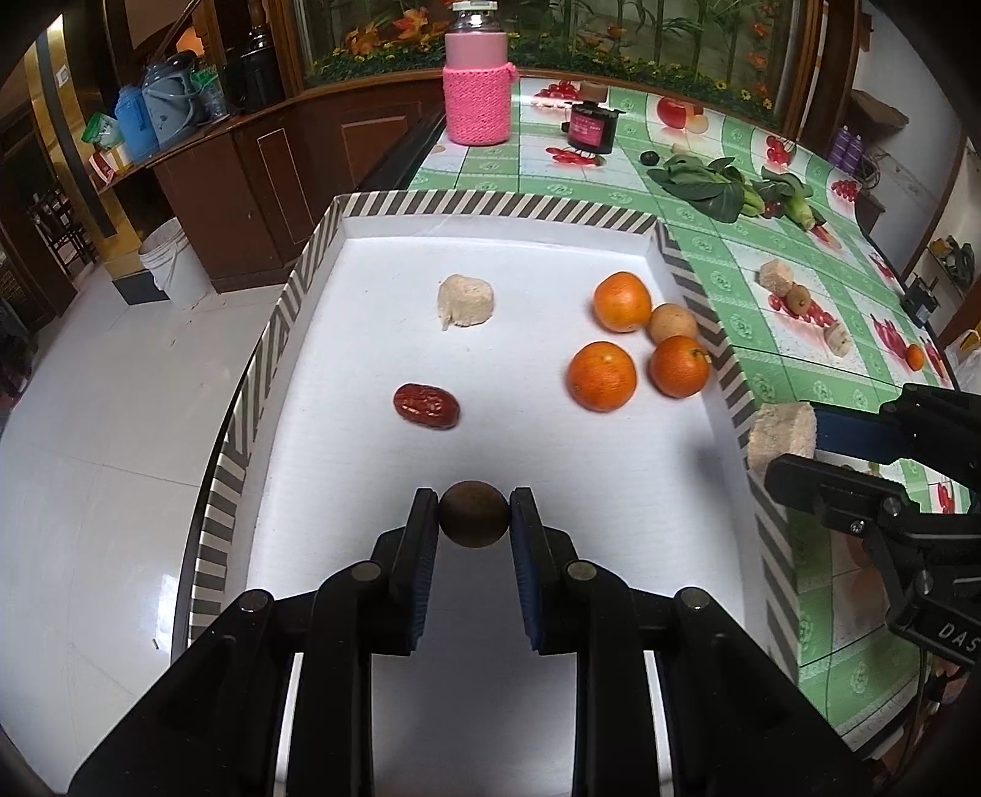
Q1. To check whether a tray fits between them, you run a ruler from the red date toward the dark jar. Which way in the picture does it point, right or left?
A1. right

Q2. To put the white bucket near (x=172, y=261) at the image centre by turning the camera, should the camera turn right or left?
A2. left

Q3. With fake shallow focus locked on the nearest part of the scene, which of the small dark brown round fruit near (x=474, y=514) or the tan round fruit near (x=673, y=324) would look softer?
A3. the tan round fruit

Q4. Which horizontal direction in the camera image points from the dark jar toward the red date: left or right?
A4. left

